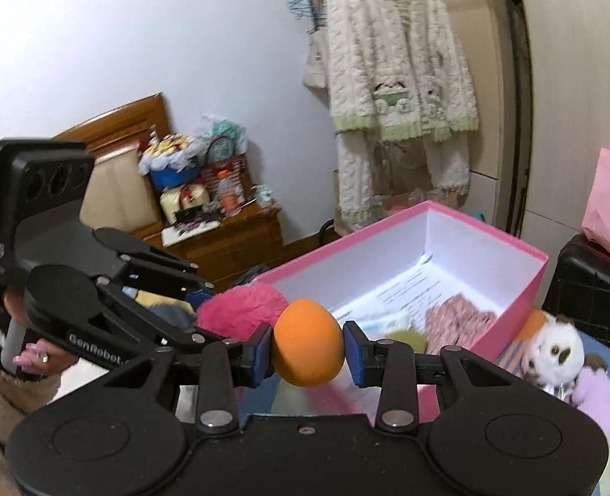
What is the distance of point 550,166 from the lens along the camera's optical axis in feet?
2.341

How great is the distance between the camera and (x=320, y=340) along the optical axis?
0.129m

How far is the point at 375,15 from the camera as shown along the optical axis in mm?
716

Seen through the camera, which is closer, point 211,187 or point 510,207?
point 510,207

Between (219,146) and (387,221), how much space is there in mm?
1003

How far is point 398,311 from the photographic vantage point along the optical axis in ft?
1.138

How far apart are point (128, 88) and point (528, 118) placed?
1524mm

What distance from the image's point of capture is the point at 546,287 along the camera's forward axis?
857mm

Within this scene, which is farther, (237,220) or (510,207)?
(237,220)

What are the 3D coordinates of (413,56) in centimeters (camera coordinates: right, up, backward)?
(34.7, 62.1, -81.0)

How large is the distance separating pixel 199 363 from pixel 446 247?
0.413m

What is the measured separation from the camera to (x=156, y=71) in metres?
1.048

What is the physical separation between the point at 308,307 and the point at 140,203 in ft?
3.947

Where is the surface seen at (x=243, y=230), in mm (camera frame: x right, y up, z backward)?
(-225, 65, -1124)

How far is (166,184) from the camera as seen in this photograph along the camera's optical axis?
3.578ft

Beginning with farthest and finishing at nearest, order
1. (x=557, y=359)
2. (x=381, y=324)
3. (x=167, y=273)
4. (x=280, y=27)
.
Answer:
1. (x=280, y=27)
2. (x=381, y=324)
3. (x=557, y=359)
4. (x=167, y=273)

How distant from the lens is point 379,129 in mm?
893

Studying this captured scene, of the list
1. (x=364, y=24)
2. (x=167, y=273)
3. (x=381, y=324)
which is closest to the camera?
(x=167, y=273)

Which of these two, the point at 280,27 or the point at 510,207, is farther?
the point at 280,27

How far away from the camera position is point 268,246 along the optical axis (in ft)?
3.936

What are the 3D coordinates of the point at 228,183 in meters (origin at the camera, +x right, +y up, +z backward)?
(-0.283, 0.242, -1.109)

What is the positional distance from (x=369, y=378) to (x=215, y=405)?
0.183 feet

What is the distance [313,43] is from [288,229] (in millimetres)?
962
